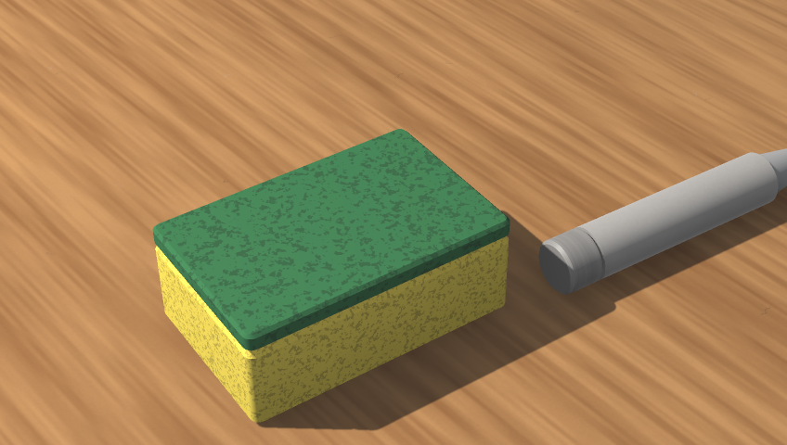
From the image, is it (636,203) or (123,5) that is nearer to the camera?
(636,203)

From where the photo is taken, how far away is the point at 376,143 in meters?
0.42

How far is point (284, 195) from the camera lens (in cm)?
40.1

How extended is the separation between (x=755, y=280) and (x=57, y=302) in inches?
8.30

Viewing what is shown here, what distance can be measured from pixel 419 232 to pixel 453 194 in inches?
0.78

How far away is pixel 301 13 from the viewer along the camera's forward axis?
54.6 centimetres

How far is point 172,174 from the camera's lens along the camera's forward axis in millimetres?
465

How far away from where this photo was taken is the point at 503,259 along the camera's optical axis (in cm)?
39.9

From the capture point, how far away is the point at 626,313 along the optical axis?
411mm

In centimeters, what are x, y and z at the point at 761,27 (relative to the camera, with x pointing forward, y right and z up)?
(53.5, 14.2, 7.5)

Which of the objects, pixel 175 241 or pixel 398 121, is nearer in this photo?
pixel 175 241

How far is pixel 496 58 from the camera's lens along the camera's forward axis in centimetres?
51.9

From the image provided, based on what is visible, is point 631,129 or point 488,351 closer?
point 488,351

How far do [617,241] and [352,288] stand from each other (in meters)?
0.09

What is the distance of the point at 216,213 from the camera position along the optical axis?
39.4 centimetres

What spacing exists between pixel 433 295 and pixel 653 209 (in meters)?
0.08

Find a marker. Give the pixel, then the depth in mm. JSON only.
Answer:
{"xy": [662, 221], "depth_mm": 421}

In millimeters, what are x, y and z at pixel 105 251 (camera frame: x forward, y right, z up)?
(435, -90, -9)
